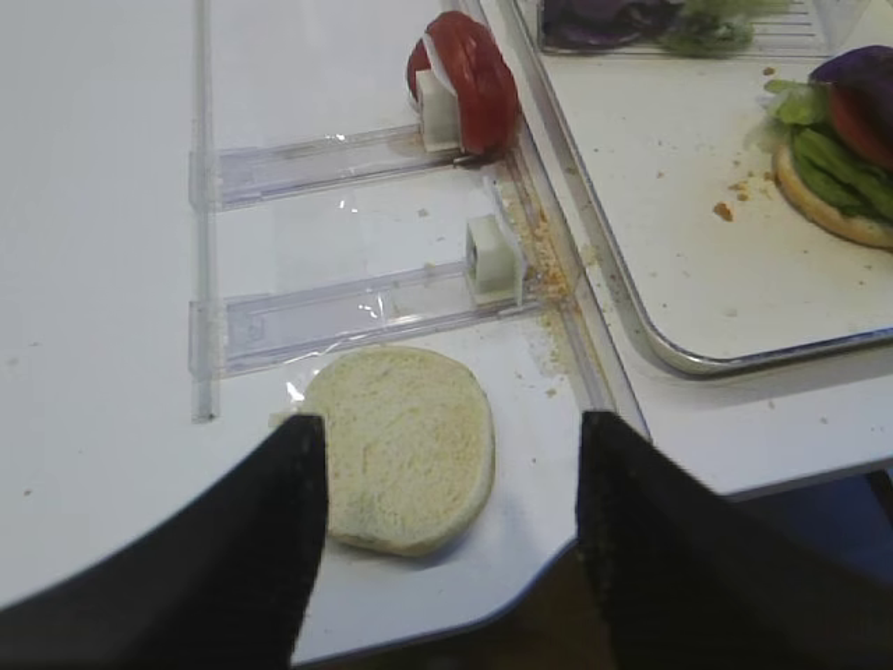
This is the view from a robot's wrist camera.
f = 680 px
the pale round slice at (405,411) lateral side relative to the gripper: left
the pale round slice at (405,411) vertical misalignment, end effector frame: 7.5 cm down
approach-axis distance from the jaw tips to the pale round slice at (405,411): 14.5 cm
